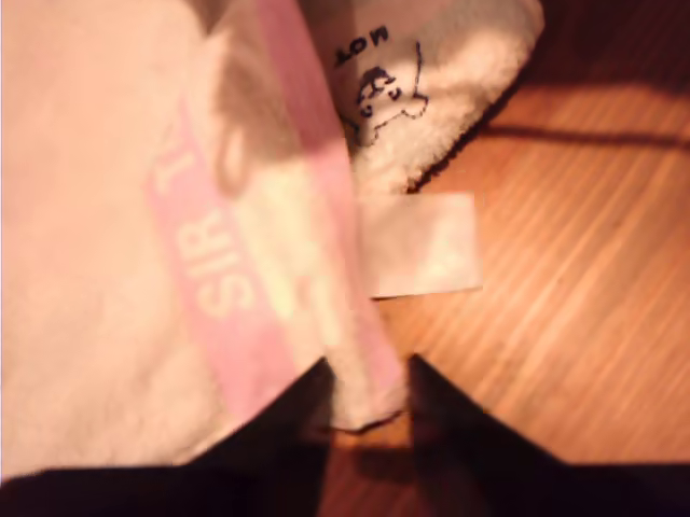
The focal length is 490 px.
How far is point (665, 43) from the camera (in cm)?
14.4
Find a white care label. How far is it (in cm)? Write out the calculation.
Location: (422, 242)
Opposite edges: (363, 249), (477, 239)
Apparent span = √((477 - 363)² + (249 - 239)²) = 114 px
Real span ≈ 3.3 cm
Distance = focal length · real span / apparent span = 490 · 3.3 / 114 = 14.2 cm
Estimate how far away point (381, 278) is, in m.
0.142
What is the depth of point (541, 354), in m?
0.129
